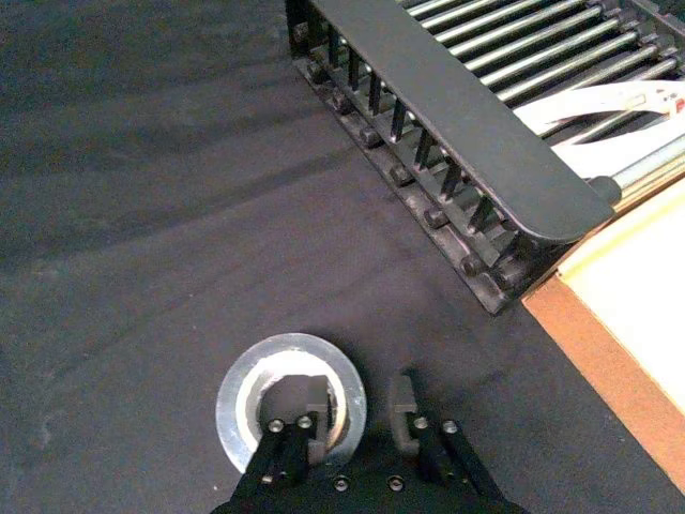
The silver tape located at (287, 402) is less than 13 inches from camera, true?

Yes

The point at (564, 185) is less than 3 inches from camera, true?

No

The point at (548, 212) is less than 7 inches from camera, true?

Yes

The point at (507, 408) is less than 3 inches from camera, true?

No

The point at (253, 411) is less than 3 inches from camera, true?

No

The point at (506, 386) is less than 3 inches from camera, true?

No

